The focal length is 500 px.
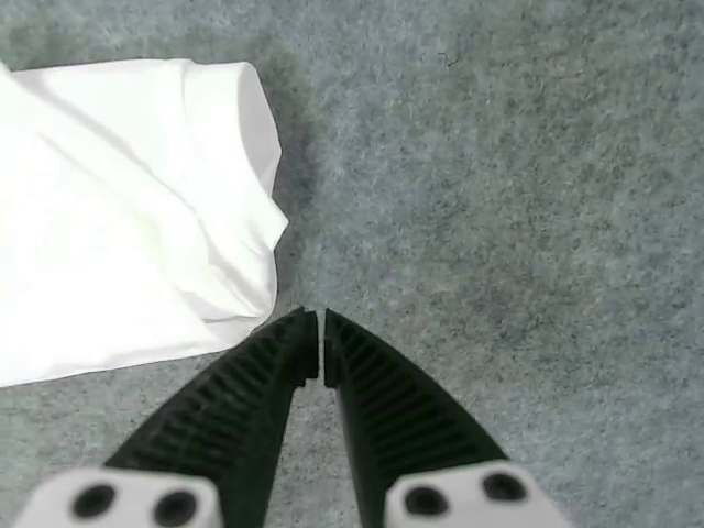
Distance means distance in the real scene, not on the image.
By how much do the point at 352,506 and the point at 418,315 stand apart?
11.1 cm

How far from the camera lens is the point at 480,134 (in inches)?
6.94

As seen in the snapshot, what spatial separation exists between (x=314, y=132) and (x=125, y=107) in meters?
0.061

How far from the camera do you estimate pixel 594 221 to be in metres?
0.188

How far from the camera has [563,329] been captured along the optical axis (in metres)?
0.206

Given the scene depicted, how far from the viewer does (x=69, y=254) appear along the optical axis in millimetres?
184

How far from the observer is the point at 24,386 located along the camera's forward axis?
0.222 meters

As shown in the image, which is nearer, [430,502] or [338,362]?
[430,502]

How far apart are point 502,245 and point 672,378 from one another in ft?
0.327

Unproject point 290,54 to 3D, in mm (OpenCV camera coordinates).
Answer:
(-18, -67, 166)

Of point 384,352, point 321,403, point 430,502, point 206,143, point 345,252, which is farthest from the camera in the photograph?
point 321,403

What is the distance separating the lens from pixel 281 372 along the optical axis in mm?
107

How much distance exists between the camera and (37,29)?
0.164m

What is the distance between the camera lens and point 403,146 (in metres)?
0.178

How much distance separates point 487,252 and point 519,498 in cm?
12.8

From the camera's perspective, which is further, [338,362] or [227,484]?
[338,362]

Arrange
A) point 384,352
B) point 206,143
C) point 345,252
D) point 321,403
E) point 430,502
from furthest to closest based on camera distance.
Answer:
point 321,403, point 345,252, point 206,143, point 384,352, point 430,502

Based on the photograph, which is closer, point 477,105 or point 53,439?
point 477,105

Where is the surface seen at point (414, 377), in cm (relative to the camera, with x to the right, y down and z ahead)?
(1.4, 2.5, 10.4)

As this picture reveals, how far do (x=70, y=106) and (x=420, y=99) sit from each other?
116 millimetres

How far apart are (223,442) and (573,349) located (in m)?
0.170

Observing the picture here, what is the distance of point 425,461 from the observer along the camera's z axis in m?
0.084

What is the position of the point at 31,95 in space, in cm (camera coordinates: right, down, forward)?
(-10.3, -5.3, 16.3)
